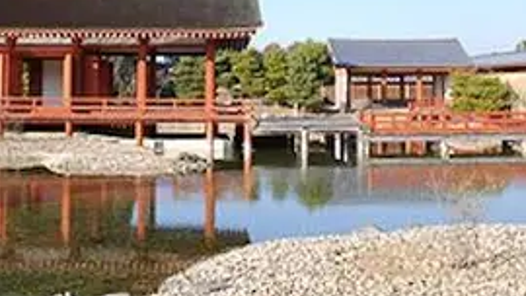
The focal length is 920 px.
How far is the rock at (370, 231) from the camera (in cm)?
976.2
